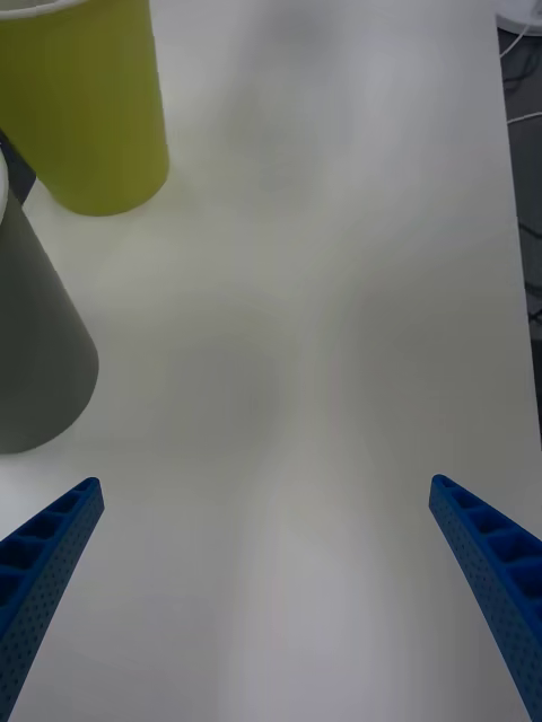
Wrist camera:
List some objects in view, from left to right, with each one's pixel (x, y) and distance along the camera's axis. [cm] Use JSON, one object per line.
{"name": "gray cup", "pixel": [49, 359], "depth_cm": 33.7}
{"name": "yellow-green cup", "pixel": [80, 95], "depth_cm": 39.0}

